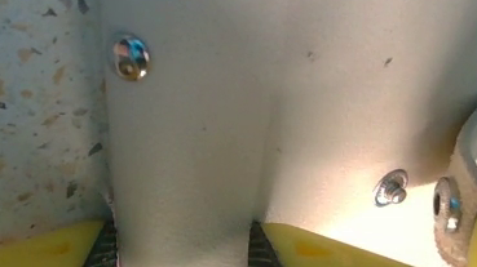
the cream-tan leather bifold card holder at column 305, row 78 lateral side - Right.
